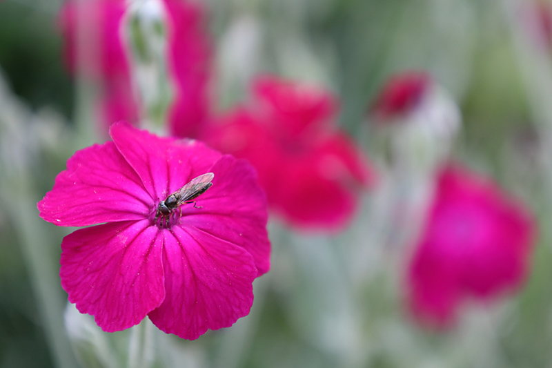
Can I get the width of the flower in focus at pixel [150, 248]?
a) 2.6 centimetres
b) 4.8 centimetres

a) 2.6 centimetres

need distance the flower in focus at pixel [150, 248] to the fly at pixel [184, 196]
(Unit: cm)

0.7 centimetres.

